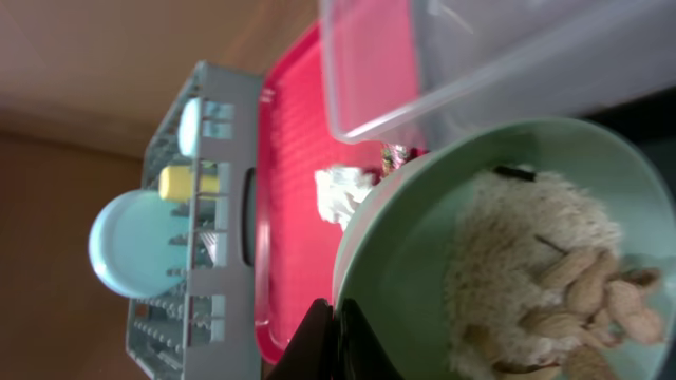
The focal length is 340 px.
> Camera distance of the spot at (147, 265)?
54.6 cm.
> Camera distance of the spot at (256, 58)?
61.7 cm.
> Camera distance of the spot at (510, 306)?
13.0 cm.
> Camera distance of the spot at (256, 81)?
55.0 cm.
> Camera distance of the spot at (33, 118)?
96.5 cm.
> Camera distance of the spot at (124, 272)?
51.9 cm.
